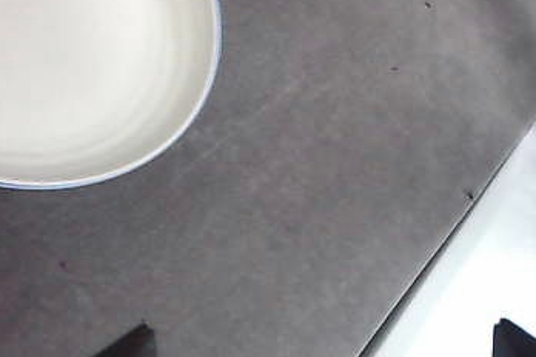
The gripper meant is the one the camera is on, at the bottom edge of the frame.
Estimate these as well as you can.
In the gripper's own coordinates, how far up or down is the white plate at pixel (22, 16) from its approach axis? Up 0.021 metres
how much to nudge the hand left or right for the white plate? Left 0.159 metres
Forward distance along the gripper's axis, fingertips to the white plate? About 0.266 metres
